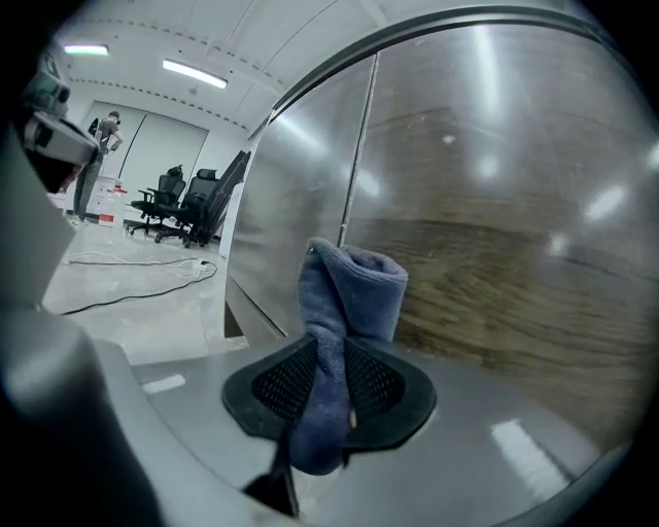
<question>Next, the distance between point [427, 150] and point [473, 202]. (Unit: m) Answer in JSON.</question>
<answer>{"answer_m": 0.048}</answer>
<question>Next, the distance between point [383, 375] and point [246, 149]. (Unit: m) Answer in JSON.</question>
<answer>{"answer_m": 4.336}</answer>
<question>Next, the distance between point [377, 283] and point [298, 271]. (Unit: m) Answer in JSON.</question>
<answer>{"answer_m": 0.098}</answer>
<question>Depth estimate for point [383, 375], please. (Unit: m) Answer in JSON.</question>
<answer>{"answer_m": 0.064}</answer>
<question>Give me the depth of point [246, 149]. (Unit: m) Answer in JSON.</question>
<answer>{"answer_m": 2.833}</answer>
<question>Tell me how far into the scene point [377, 283] sits, measured from the camera. (Unit: m) Answer in JSON.</question>
<answer>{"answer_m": 0.092}</answer>
<question>What depth would a depth sensor at the camera report for point [298, 271], in m? Answer in JSON.</question>
<answer>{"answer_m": 0.165}</answer>
